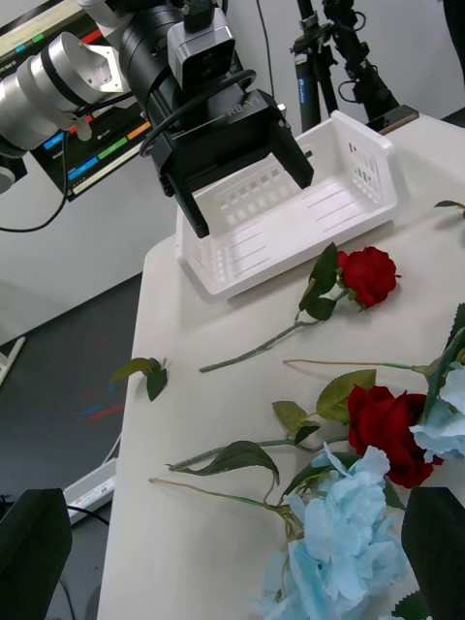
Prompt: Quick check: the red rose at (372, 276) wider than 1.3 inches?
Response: yes

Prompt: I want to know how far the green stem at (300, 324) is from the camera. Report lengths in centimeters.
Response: I'd estimate 54.1 centimeters.

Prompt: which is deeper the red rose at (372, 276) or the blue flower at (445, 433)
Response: It's the red rose.

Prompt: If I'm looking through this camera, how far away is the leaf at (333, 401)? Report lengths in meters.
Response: I'd estimate 0.400 meters.

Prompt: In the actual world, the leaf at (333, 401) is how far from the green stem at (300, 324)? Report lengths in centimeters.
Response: That's roughly 16.1 centimeters.

